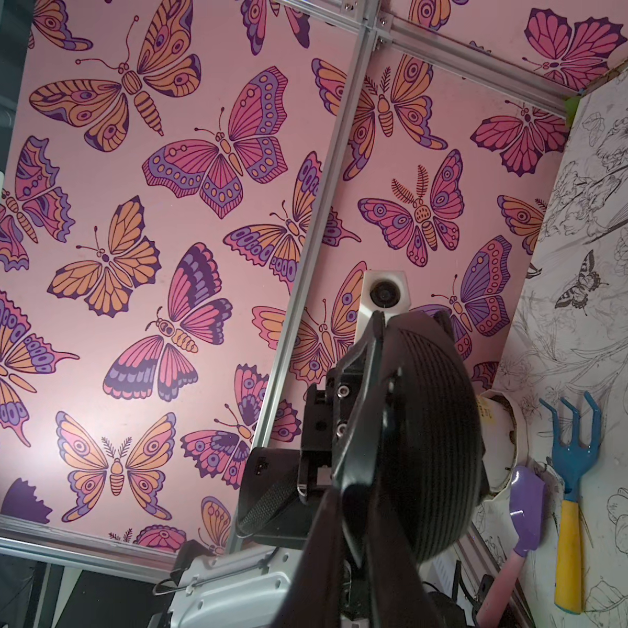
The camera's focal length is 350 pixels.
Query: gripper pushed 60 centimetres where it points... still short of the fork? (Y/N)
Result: N
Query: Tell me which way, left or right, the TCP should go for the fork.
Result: right
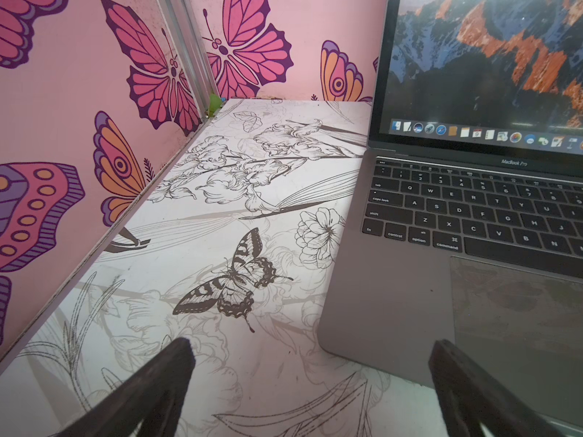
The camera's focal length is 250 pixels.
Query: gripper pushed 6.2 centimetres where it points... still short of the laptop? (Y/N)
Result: Y
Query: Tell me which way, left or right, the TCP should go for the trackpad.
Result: right
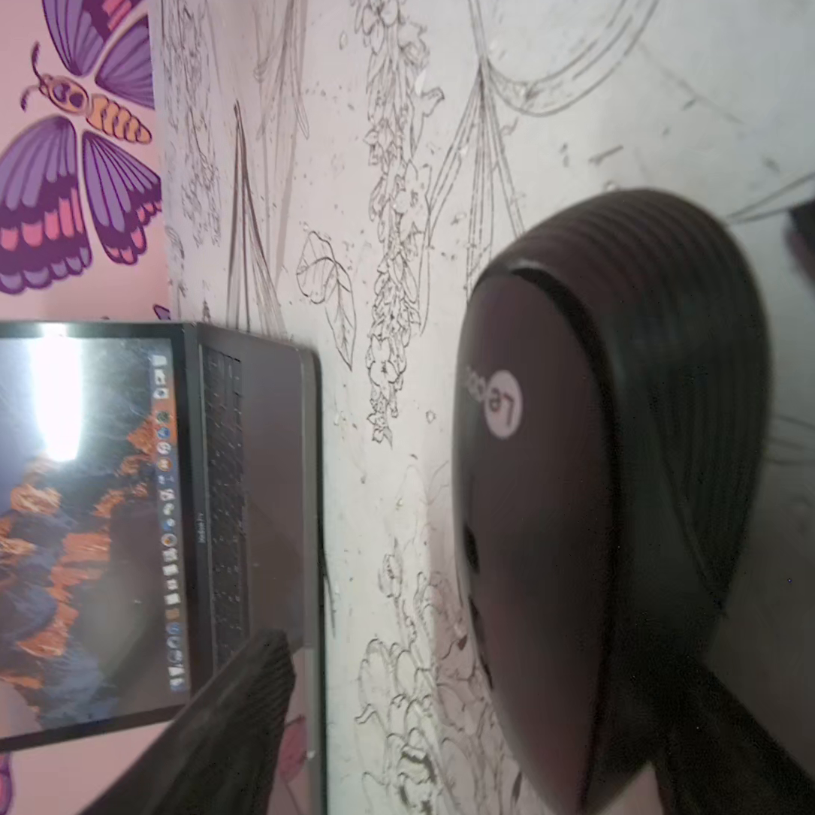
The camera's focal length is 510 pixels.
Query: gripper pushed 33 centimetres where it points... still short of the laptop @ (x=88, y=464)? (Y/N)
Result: N
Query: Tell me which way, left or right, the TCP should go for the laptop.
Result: left
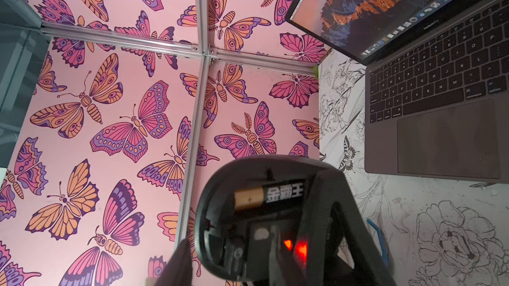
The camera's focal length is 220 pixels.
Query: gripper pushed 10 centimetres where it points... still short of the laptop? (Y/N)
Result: Y
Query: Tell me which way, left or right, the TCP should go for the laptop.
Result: right
